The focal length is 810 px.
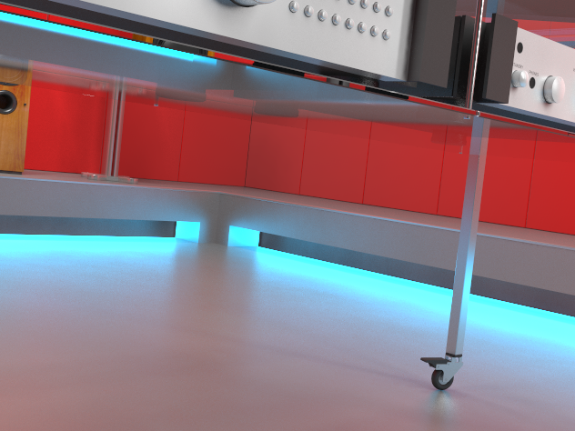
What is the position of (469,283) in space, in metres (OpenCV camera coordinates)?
(0.37, 0.14, 1.60)

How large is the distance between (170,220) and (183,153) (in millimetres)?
1032

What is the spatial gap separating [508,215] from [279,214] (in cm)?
105

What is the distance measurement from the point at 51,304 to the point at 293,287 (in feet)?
3.03

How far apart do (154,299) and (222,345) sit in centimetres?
53

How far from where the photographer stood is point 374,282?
3.12 meters

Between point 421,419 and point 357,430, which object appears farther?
point 421,419

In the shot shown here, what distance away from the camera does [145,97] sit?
3.07 feet

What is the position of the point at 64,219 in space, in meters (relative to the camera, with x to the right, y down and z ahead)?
(-0.98, 0.02, 3.62)

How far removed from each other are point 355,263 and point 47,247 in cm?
128

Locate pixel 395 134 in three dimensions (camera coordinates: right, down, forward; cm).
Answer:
(15, -11, 111)

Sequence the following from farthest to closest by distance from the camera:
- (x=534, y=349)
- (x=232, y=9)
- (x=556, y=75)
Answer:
(x=534, y=349) → (x=556, y=75) → (x=232, y=9)

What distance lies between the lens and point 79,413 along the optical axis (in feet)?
4.16

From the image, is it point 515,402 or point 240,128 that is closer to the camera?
point 515,402

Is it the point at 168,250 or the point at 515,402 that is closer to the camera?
the point at 515,402

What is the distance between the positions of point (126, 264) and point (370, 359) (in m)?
1.36

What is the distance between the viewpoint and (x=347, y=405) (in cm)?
144

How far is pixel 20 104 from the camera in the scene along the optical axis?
137 inches

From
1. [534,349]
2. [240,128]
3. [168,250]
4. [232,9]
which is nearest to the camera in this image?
[232,9]

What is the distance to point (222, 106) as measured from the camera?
0.94m

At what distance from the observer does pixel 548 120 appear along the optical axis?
2.85 feet

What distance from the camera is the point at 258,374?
160 centimetres

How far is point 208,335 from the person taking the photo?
190 cm
